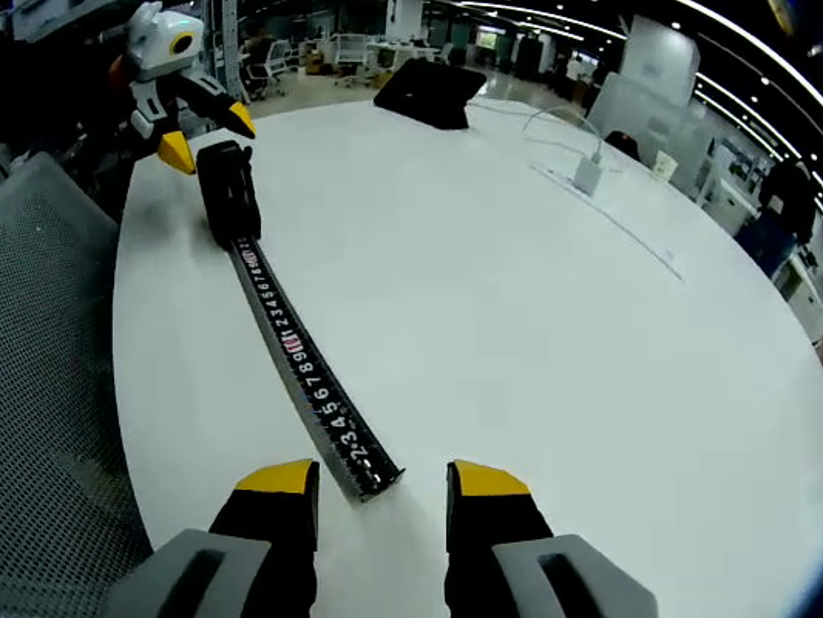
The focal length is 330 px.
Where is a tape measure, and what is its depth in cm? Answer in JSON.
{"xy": [346, 442], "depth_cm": 15.8}
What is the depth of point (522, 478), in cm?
15.7
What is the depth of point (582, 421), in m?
0.181
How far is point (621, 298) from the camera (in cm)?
26.7
